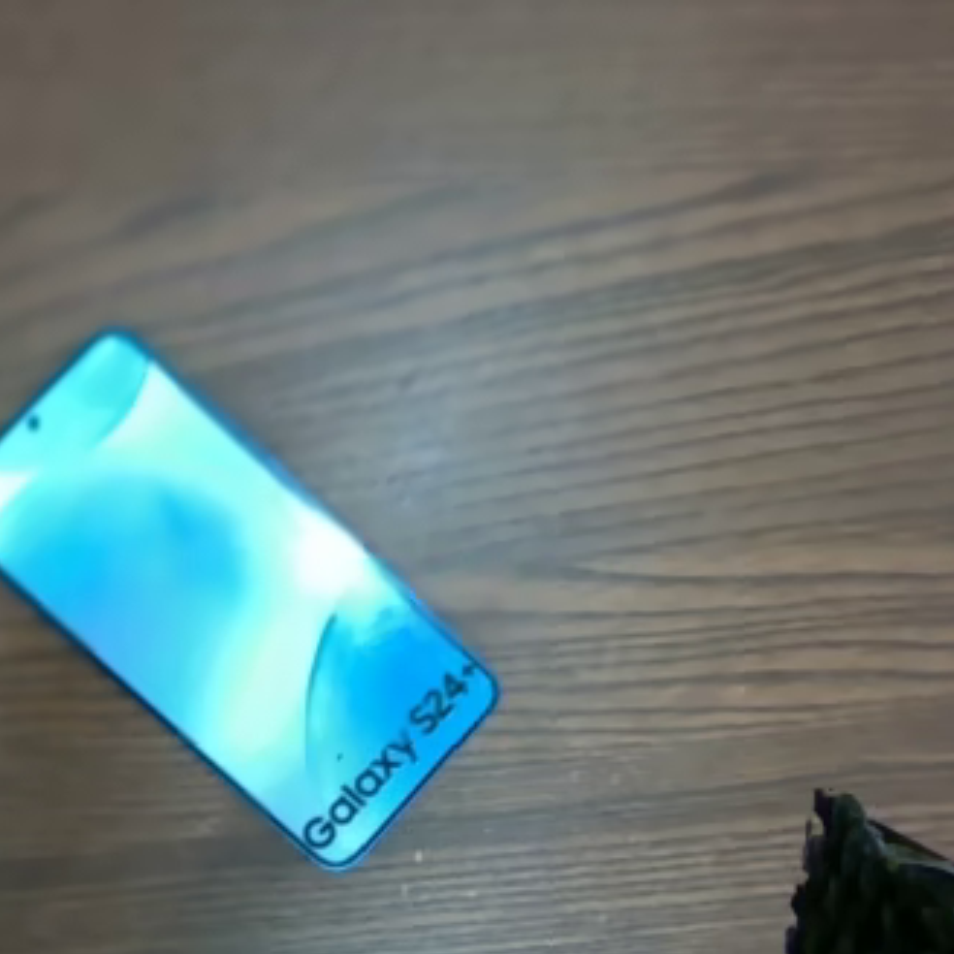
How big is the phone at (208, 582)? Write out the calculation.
True span ≈ 15.6 cm
Edges: (24, 413), (425, 780)
Span in the image = √((425 - 24)² + (780 - 413)²) = 544 px
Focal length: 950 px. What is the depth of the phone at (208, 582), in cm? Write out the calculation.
Depth = focal length × true span / span in the image = 950 × 15.6 / 544 = 27.2 cm
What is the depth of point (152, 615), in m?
0.268
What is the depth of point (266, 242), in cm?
28.3
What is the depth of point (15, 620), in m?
0.273
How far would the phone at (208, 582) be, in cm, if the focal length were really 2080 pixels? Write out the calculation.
Depth = focal length × true span / span in the image = 2080 × 15.6 / 544 = 59.6 cm
